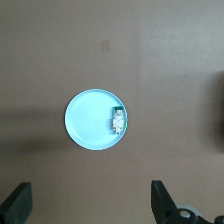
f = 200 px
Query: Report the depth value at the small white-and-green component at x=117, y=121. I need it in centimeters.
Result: Roughly 58.5 centimeters.
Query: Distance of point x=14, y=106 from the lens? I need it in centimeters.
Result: 60.5 centimeters, roughly.
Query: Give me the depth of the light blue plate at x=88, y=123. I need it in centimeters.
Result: It's about 61.5 centimeters away.
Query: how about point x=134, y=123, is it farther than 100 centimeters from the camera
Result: no
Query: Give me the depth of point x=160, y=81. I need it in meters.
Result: 0.597 meters.
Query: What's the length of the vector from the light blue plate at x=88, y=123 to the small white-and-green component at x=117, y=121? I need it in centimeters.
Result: Somewhere around 9.5 centimeters.
